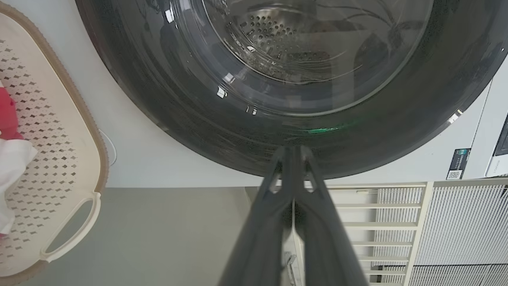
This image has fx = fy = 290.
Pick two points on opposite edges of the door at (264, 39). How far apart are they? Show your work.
Actual size ≈ 45.4 cm
Opposite edges: (91, 39), (505, 39)
Apparent size = 505 - 91 = 414 px
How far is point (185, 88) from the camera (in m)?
0.36
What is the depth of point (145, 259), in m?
0.73
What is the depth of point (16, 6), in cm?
35.8
